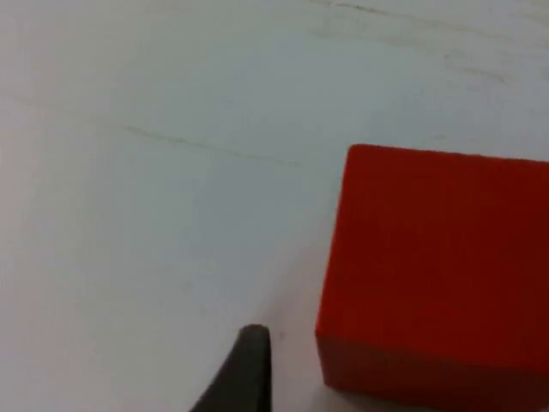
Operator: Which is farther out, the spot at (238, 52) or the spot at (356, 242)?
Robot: The spot at (238, 52) is farther.
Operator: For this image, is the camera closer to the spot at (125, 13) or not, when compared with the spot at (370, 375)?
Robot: no
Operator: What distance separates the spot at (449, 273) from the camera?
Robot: It's 10.1 centimeters away.
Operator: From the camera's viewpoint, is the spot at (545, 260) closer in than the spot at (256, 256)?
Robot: yes
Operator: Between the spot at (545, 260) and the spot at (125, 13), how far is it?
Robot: The distance is about 20.3 centimeters.
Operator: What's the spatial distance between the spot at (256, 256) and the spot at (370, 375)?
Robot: Best guess: 5.8 centimeters.
